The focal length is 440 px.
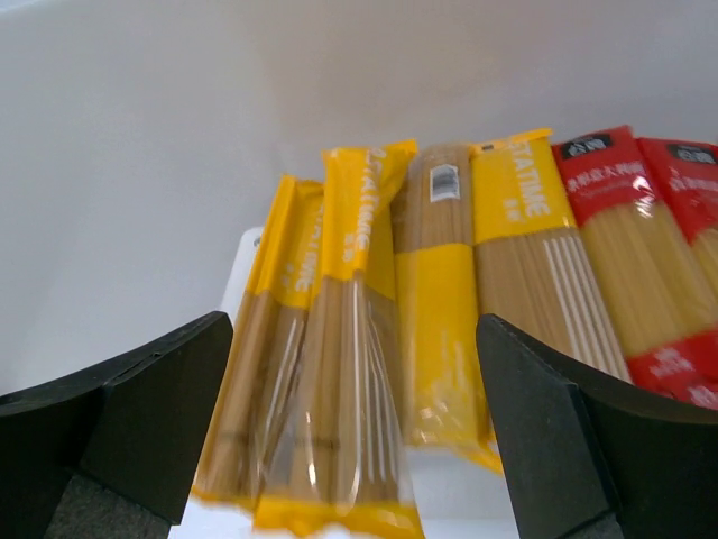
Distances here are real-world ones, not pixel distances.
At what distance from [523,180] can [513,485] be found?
0.286 meters

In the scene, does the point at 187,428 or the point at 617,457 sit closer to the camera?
the point at 617,457

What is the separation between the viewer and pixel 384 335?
0.275 meters

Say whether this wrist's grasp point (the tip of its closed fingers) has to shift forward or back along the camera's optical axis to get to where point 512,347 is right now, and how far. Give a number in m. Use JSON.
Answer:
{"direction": "back", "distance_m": 0.035}

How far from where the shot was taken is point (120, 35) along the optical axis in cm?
32.7

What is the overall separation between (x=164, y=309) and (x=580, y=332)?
20.37 inches

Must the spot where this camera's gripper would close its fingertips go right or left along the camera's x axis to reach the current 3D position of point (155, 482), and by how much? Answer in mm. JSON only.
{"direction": "left", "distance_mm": 43}

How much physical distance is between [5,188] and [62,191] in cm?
4.6

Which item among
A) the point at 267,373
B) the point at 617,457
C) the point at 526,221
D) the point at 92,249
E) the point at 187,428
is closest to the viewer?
the point at 617,457

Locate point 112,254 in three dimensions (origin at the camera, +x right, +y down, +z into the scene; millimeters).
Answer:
(-288, -14, 491)

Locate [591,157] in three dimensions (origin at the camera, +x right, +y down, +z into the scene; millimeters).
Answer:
(177, -86, 347)

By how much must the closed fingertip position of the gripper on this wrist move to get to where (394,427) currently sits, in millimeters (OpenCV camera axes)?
(19, 66, 84)

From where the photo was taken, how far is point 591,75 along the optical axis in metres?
0.403

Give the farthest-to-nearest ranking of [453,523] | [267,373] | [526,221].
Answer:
[453,523] > [526,221] > [267,373]

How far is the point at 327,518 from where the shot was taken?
20.7 centimetres

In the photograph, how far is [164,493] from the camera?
0.104 metres

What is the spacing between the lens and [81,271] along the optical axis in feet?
1.655

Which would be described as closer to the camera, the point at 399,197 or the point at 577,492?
the point at 577,492

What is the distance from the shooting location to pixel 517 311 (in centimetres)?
28.6

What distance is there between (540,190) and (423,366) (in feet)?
0.566

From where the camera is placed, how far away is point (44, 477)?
0.067 m

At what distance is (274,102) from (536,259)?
0.253 meters

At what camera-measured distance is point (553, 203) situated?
33.1cm

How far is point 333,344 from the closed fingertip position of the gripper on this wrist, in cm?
11.8

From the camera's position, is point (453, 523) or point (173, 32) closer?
point (173, 32)

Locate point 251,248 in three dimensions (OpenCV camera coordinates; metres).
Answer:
(-0.106, -0.016, 0.398)

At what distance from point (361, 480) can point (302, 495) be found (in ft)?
0.101
